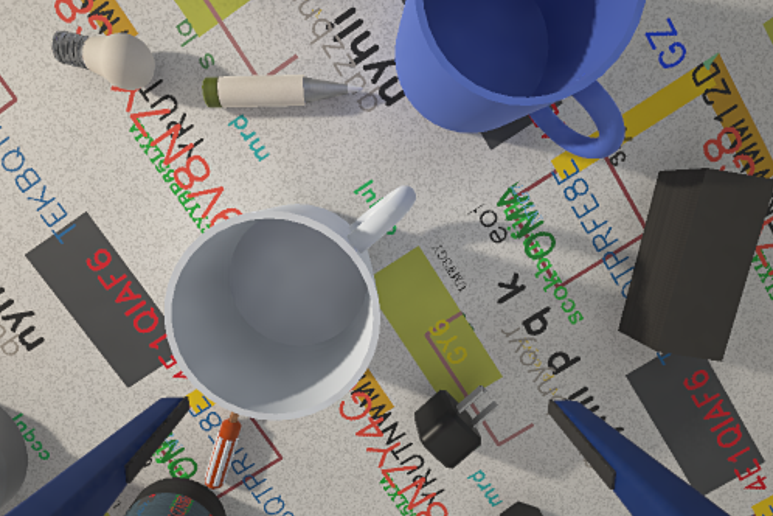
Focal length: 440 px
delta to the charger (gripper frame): right by 47 mm / down by 66 mm / forward by 104 mm
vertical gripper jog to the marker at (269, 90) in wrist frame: up by 115 mm
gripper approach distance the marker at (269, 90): 122 mm
